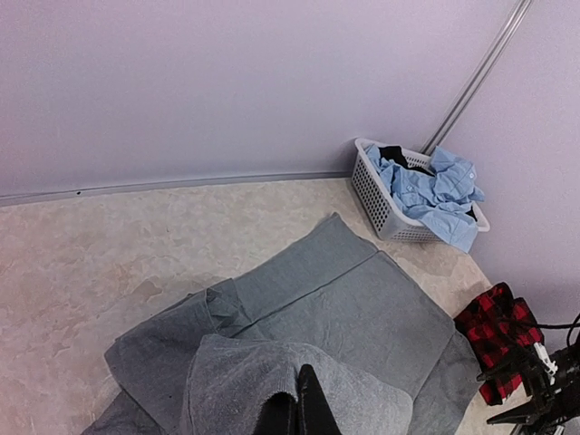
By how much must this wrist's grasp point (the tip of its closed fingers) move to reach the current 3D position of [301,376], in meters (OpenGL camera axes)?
(0.002, 0.006, 0.011)

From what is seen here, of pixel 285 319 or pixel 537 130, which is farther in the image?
pixel 537 130

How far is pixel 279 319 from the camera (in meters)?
0.449

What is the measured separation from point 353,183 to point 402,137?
21.2 cm

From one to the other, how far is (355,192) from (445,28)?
1.459 feet

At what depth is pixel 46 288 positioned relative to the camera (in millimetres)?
335

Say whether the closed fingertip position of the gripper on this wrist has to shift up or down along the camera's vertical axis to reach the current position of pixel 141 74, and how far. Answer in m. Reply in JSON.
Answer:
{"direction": "up", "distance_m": 0.257}

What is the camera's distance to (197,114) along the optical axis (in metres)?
0.495

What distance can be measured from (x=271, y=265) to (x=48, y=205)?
1.266 ft

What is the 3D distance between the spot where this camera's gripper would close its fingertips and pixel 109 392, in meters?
0.327

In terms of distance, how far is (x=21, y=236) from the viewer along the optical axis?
36.0 centimetres

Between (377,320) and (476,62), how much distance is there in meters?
0.721

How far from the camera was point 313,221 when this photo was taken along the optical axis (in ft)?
2.047

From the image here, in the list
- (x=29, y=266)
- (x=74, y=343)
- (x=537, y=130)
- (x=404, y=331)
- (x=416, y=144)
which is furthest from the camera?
(x=416, y=144)

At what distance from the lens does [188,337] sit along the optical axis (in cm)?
31.8

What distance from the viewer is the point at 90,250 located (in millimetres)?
402

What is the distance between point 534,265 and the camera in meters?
0.673

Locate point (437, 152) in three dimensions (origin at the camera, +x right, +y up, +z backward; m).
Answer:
(0.400, 0.179, -0.803)

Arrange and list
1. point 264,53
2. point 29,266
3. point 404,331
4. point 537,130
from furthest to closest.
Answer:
point 537,130
point 404,331
point 264,53
point 29,266

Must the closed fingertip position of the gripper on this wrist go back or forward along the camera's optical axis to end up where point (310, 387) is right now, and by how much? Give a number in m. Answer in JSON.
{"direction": "back", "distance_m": 0.017}

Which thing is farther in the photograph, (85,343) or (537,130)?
(537,130)

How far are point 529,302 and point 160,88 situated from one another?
0.979m

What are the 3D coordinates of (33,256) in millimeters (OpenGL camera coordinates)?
(-368, -55, -351)

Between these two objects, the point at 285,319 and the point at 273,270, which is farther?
the point at 273,270

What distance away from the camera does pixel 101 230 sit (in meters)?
0.431

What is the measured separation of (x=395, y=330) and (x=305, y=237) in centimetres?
23.1

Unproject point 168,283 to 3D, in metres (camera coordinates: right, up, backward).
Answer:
(-0.173, -0.092, -0.422)
